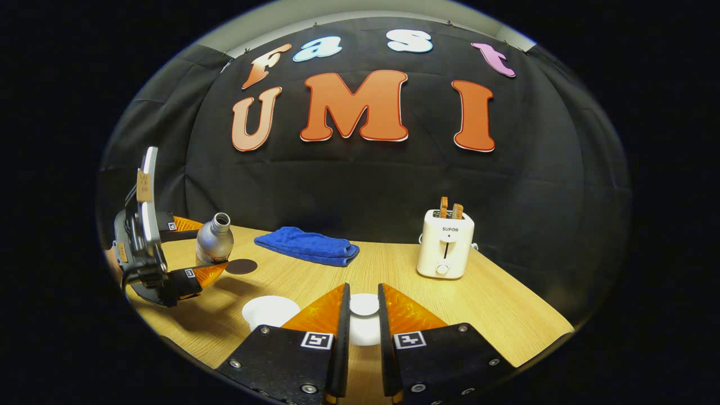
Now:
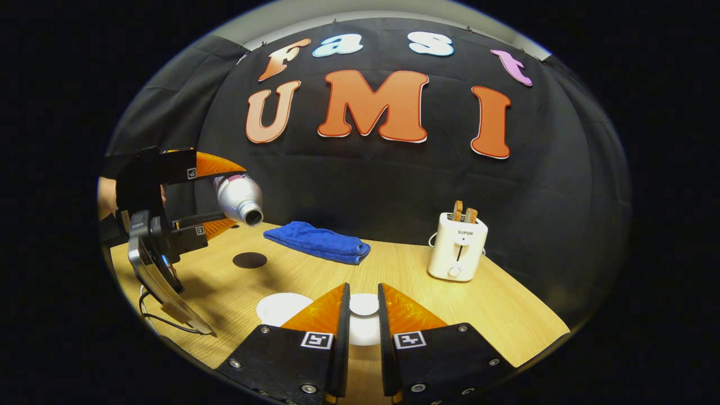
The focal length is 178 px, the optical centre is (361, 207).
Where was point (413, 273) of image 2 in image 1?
[402, 272]
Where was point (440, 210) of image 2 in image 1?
[426, 207]
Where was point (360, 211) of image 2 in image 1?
[347, 213]
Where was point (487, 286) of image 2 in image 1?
[479, 283]
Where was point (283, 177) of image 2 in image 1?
[270, 183]
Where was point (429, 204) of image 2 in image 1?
[415, 202]
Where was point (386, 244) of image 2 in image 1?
[375, 245]
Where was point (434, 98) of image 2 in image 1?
[414, 96]
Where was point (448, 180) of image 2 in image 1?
[433, 177]
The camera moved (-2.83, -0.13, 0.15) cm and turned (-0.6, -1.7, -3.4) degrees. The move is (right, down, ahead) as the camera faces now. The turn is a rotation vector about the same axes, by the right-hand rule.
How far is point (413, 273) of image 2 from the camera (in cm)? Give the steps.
Same point in image 1: (402, 272)
Lens distortion: too large to triangulate
Depth ≈ 41.6 cm
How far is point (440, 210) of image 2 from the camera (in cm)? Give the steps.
Same point in image 1: (426, 207)
Lens distortion: small
Without the rotation = (426, 207) rotated by (0.6, 1.7, 3.4) degrees = (432, 209)
Shift in x = 432 - 440 = -8 px, too small to triangulate
Depth ≈ 53.0 cm
